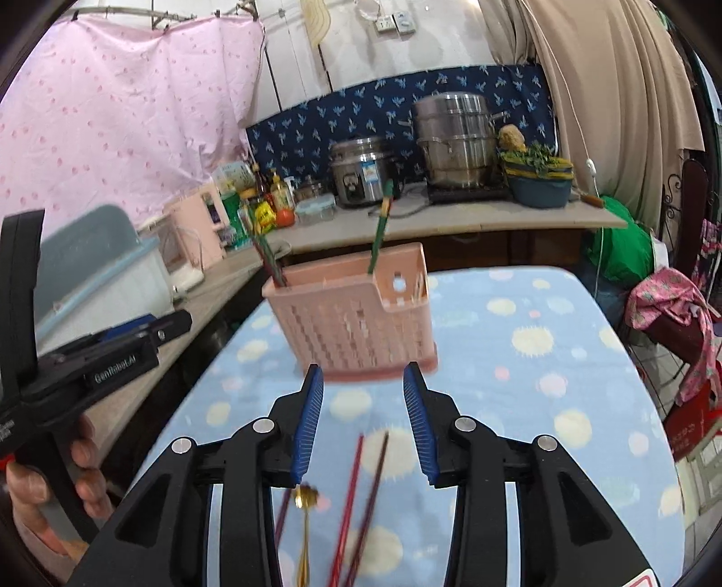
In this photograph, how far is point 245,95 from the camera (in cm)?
100.9

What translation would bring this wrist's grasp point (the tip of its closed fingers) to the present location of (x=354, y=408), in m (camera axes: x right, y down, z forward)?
(-0.011, 0.091, 0.192)

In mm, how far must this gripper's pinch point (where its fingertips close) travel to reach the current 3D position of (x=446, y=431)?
58

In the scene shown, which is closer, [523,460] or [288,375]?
[523,460]

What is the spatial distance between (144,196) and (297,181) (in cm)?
80.7

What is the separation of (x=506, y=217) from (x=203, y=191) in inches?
34.87

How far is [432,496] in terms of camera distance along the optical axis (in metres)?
0.21

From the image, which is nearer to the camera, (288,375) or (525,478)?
(525,478)

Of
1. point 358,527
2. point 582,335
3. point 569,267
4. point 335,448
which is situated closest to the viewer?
point 358,527

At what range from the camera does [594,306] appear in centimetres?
34.6

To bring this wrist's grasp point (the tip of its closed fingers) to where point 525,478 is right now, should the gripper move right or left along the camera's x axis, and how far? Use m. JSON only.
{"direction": "right", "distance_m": 0.047}

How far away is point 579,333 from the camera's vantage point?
31.0 centimetres

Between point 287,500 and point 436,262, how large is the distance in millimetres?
756

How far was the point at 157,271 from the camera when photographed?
18.68 inches

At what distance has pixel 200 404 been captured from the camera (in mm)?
375

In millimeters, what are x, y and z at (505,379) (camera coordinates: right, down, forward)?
(170, 90, 295)

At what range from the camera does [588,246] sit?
726 millimetres

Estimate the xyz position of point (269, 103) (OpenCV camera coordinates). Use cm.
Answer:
(-48.9, -104.7, 112.9)

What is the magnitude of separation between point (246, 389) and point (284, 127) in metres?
1.24

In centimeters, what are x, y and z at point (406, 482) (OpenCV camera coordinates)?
(4.1, 17.2, 22.6)

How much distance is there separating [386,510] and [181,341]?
439mm

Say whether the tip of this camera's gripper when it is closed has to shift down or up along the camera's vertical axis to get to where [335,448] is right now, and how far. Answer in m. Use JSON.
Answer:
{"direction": "down", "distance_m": 0.123}

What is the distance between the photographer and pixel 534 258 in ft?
2.54

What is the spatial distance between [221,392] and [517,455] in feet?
1.44

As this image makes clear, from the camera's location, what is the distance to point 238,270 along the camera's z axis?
2.183 ft

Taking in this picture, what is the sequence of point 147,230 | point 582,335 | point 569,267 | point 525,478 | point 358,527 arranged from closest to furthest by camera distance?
1. point 525,478
2. point 358,527
3. point 582,335
4. point 147,230
5. point 569,267

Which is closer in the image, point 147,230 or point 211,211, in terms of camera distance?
point 147,230
